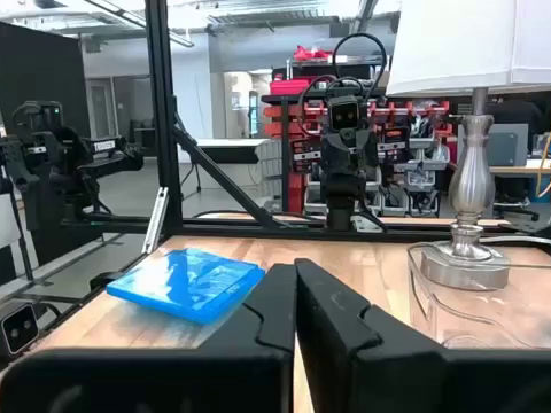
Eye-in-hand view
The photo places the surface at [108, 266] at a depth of 2.74 m.
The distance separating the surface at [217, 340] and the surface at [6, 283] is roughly 2.86 m.
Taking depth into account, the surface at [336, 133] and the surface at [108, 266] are 2.58 m apart.
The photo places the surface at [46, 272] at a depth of 2.61 m.
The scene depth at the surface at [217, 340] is 0.06 m.
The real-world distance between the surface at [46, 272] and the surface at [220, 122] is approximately 2.97 m.
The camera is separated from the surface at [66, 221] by 0.86 m.
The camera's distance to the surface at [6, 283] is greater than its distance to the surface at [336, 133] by 1.67 m.
